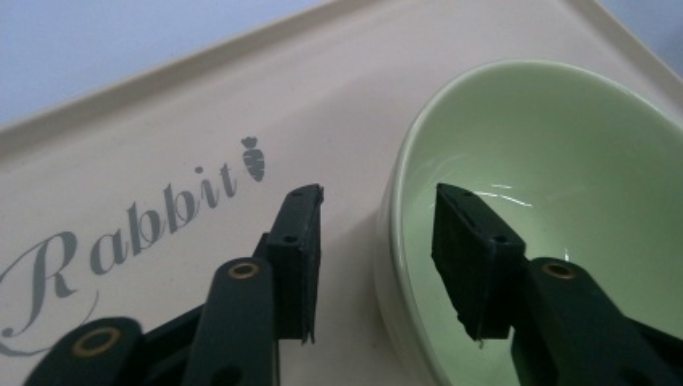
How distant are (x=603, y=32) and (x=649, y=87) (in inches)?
1.86

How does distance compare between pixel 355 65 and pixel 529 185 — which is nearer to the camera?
pixel 529 185

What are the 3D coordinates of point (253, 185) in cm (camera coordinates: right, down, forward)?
(-3.4, -0.3, 13.7)

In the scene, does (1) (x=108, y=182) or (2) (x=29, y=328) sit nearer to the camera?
(2) (x=29, y=328)

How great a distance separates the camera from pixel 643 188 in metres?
0.123

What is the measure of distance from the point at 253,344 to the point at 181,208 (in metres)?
0.090

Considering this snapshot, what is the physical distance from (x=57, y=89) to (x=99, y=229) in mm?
61

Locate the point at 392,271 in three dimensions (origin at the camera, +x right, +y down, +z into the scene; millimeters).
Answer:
(11, 16, 71)

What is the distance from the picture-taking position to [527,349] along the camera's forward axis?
0.066 metres

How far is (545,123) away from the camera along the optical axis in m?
0.126

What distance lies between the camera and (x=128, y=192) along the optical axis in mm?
124

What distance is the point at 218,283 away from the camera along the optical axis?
0.208 ft

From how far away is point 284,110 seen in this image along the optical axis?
0.153 m

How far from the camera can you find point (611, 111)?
0.116 m

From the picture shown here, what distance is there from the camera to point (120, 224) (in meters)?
0.120

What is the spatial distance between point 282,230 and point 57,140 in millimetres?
102

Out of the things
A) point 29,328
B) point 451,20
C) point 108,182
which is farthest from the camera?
point 451,20

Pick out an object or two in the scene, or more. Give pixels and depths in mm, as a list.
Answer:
- bowl (564,200): 142 mm
- tray (161,121): 136 mm
